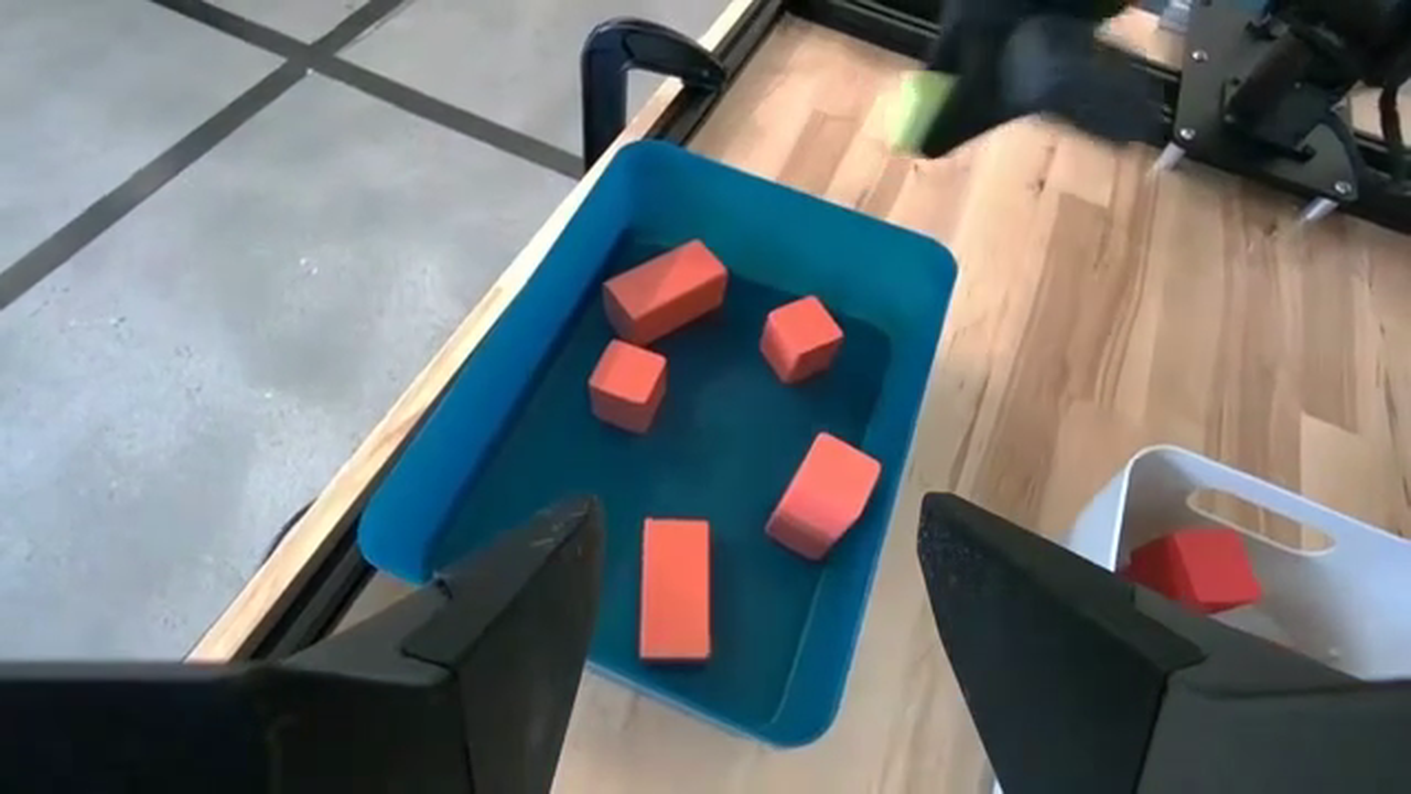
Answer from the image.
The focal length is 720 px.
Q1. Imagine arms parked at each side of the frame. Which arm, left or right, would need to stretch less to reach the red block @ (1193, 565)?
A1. right

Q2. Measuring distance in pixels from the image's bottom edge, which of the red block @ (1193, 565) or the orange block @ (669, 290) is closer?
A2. the red block

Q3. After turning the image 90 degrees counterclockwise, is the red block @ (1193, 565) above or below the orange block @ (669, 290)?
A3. above

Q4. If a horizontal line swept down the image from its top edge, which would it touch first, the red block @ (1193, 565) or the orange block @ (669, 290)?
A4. the orange block

